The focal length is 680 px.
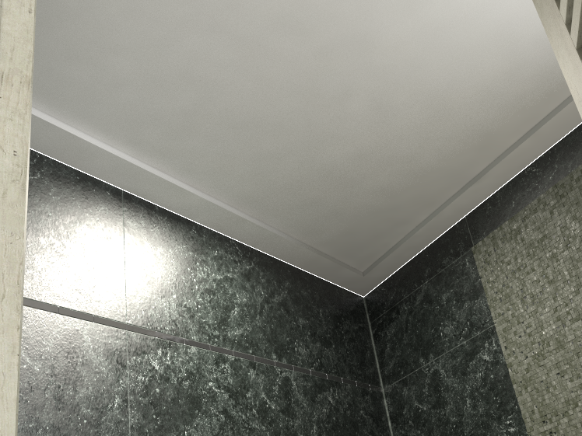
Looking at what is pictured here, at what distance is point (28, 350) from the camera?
2.23 meters

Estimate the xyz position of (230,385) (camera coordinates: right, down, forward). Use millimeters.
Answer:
(-256, 721, 2935)

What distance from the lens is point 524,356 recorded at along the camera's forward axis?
305cm

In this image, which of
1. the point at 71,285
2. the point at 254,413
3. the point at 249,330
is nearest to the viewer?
the point at 71,285

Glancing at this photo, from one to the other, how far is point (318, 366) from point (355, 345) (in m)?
0.47

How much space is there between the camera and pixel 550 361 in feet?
9.53

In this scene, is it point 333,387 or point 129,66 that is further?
point 333,387

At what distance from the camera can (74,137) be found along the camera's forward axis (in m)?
2.57

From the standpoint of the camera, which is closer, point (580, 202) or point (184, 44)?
point (184, 44)

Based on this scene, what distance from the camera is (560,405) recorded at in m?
2.83

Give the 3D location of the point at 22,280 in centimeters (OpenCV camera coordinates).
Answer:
(-37, 9, 99)

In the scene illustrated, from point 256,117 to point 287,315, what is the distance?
1.25 m

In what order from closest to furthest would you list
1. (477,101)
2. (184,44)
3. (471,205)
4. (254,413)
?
(184,44), (477,101), (254,413), (471,205)

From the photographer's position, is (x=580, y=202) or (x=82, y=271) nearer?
(x=82, y=271)

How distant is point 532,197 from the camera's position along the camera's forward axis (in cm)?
312

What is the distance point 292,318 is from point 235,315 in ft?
1.55

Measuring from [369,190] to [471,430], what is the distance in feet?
4.29

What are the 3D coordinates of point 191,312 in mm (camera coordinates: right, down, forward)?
(-420, 400, 2929)

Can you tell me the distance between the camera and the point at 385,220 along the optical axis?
11.5ft

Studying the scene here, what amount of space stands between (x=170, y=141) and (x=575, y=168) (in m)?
1.74

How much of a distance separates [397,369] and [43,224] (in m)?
2.22

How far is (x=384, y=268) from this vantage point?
3.98m

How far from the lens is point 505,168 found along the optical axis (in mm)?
3163
